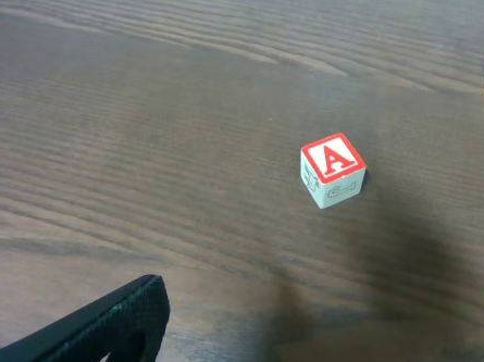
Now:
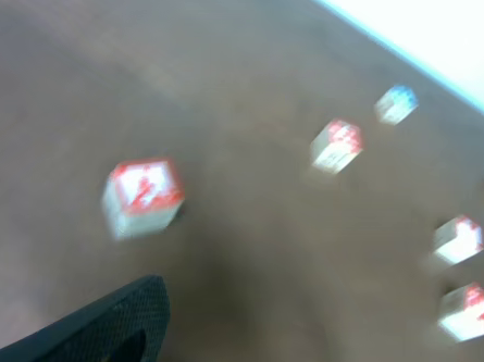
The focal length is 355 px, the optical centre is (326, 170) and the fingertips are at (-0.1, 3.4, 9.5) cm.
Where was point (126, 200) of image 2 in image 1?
[319, 172]
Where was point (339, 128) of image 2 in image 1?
out of view
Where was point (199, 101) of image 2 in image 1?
[356, 70]
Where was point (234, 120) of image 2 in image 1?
[393, 77]
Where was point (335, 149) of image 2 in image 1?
out of view
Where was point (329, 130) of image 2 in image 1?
out of view
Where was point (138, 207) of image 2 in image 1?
[330, 176]
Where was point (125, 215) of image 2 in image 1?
[322, 186]
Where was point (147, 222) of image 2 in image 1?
[341, 189]
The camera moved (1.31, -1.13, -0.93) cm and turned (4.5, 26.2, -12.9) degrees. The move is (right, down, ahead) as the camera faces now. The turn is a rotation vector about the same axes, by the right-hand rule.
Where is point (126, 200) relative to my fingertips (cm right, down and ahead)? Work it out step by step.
In image 1: (319, 172)
Lens distortion: small
With the camera's turn undone = (319, 172) rotated by (-4.5, -26.2, 12.9) degrees = (140, 180)
Shift in y = 180 - 200 = -20 px
Pixels from centre = 180 - 170 = 10 px
Depth = (focal length * move down - pixels from centre * move ahead) / shift = (355 * (-1.13) - 10 * (-0.93)) / (-20) = (-401.15 - (-9.3)) / (-20) = -391.85 / (-20) = 19.6 cm
Right of the camera ~ -11.2 cm
Down from the camera ~ 1.7 cm
Offset = (right, down, depth) - fingertips = (-11.2, 1.7, 19.6) - (-0.1, 3.4, 9.5) = (-11.1, -1.7, 10.1) cm
Is that point where the fingertips would close? no
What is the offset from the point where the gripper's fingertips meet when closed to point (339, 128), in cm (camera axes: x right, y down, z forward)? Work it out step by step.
In image 1: out of view, so can't triangulate
Estimated depth ~ 33.4 cm
Right of the camera = (x - centre x) * depth / focal length = (339 - 326) * 33.4 / 355 = 1.2 cm
Down from the camera = (y - centre y) * depth / focal length = (128 - 170) * 33.4 / 355 = -4.0 cm
Offset = (right, down, depth) - fingertips = (1.2, -4.0, 33.4) - (-0.1, 3.4, 9.5) = (1.3, -7.4, 23.9) cm
Is that point where the fingertips would close? no
